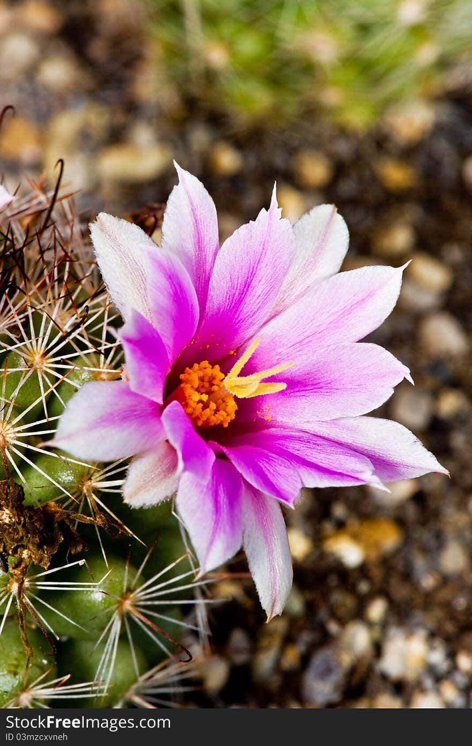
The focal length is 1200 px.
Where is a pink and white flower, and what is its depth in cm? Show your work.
Position in the image: (242, 375)
Opposite edges: (189, 174), (282, 606)
Size in the image = sqrt((282 - 189)^2 + (606 - 174)^2) = 442 px
Actual size: about 3.8 cm
Depth = focal length * actual size / size in the image = 1200 * 3.8 / 442 = 10.3 cm
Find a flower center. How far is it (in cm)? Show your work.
Position in the image: (222, 388)
Opposite edges: (182, 403), (292, 363)
Size in the image = sqrt((292 - 182)^2 + (403 - 363)^2) = 117 px
Actual size: about 1.0 cm
Depth = focal length * actual size / size in the image = 1200 * 1.0 / 117 = 10.3 cm
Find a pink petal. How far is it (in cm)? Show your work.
Position in the image: (246, 282)
Opposite edges: (210, 358), (274, 188)
Size in the image = sqrt((274 - 210)^2 + (358 - 188)^2) = 182 px
Actual size: about 1.6 cm
Depth = focal length * actual size / size in the image = 1200 * 1.6 / 182 = 10.5 cm
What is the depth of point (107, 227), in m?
0.10
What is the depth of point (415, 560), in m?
0.16
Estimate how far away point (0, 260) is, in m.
0.11
